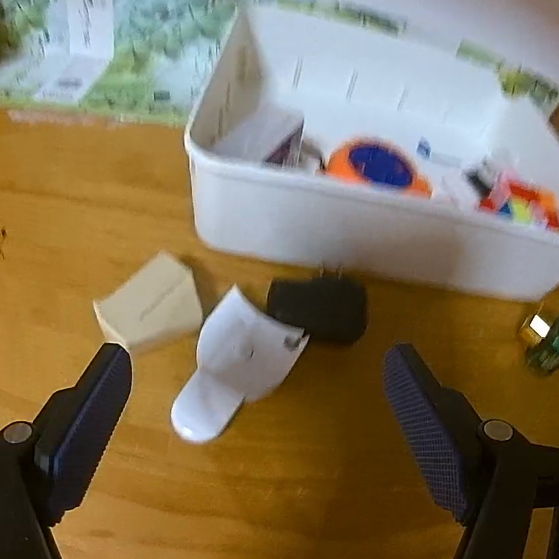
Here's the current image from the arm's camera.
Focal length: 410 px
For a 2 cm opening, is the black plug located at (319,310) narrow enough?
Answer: Nope.
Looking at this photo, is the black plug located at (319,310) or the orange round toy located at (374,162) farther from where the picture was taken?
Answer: The orange round toy sits farther back.
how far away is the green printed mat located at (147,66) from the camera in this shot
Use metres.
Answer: It's about 0.402 m away.
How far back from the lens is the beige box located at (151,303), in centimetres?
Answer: 21.2 cm or so.
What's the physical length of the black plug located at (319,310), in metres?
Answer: About 0.061 m.
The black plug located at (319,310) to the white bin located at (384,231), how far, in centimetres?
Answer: It's about 6.0 cm.
